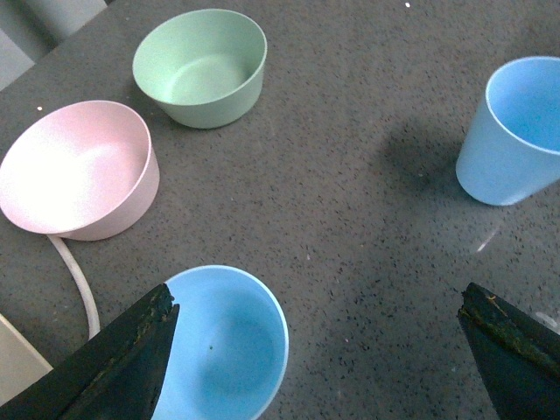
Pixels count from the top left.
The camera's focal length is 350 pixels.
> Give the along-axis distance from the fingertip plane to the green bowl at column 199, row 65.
310 millimetres
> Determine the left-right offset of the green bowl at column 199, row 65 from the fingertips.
left: 91 millimetres
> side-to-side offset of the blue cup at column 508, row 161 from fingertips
right: 132 millimetres
